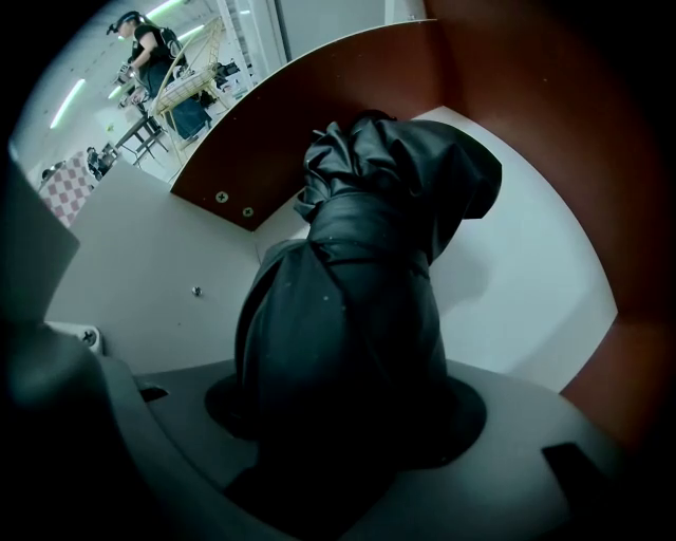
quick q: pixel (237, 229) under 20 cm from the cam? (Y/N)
N
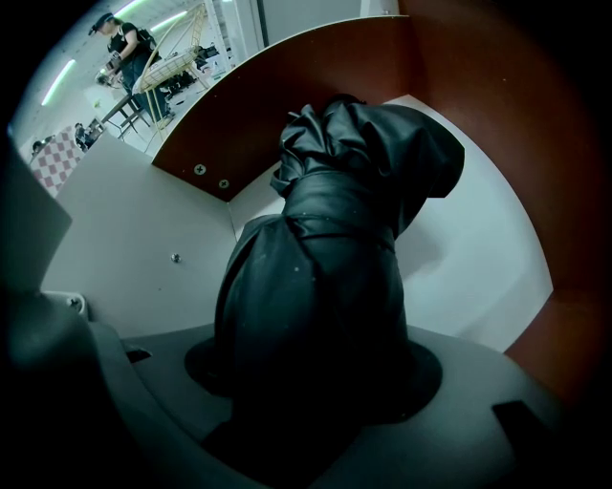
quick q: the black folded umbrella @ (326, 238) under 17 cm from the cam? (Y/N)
Y
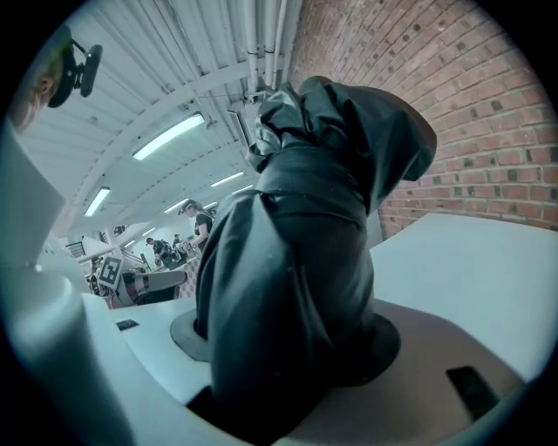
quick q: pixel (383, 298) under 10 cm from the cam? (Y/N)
N
